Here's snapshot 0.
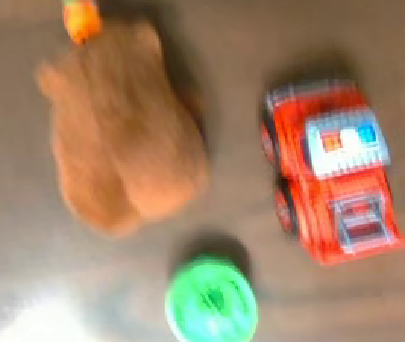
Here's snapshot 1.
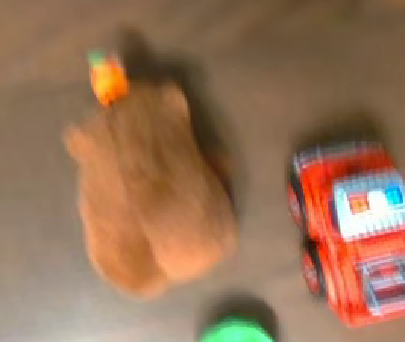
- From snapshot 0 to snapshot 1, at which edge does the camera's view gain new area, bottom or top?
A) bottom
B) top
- B) top
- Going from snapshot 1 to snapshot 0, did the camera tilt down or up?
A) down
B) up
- A) down
